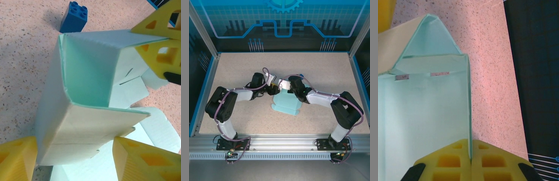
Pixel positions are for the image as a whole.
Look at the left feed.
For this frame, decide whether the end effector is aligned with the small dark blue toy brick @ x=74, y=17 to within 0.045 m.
Nope
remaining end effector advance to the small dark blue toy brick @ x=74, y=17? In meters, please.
0.177
